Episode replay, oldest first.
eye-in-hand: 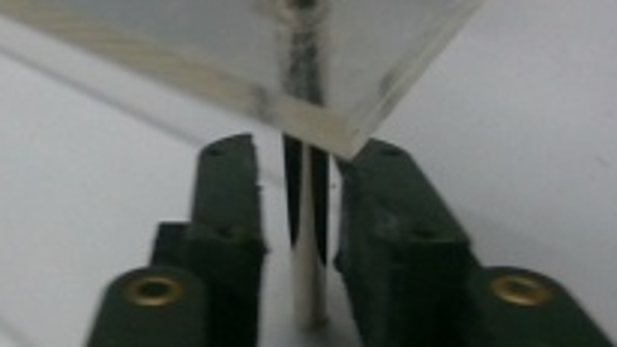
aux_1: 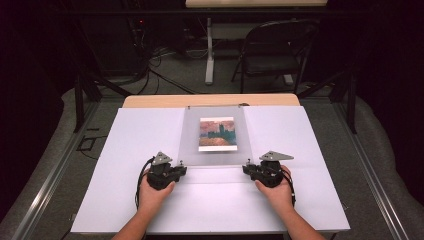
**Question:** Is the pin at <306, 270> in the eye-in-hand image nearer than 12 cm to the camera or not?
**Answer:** Yes

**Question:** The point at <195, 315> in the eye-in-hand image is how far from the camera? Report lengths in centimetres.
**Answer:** Looks like 6 cm.

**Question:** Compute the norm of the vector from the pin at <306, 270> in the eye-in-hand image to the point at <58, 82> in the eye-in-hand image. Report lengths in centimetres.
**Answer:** The distance is about 10 cm.

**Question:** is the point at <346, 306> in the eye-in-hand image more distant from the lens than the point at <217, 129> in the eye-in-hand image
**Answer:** No

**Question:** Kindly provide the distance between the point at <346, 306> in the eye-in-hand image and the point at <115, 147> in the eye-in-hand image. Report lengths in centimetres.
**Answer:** They're about 7 cm apart.

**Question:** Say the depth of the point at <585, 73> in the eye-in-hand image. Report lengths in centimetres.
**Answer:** Looks like 14 cm.

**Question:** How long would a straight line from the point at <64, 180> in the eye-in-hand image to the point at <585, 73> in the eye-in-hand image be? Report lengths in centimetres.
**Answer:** I'd say 12 cm.

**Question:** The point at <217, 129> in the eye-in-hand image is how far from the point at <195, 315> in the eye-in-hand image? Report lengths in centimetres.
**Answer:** 9 cm or so.

